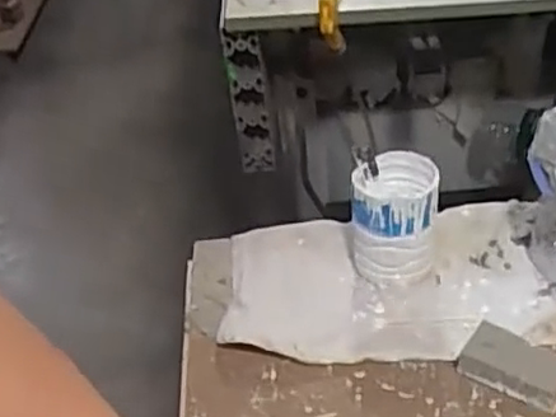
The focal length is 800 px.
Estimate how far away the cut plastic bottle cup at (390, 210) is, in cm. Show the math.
Edge pixels: (395, 151), (395, 284)
Real size ≈ 10.3 cm
Size in pixels = 284 - 151 = 133 px
Distance = focal length × real size / size in pixels = 800 × 10.3 / 133 = 62.0 cm
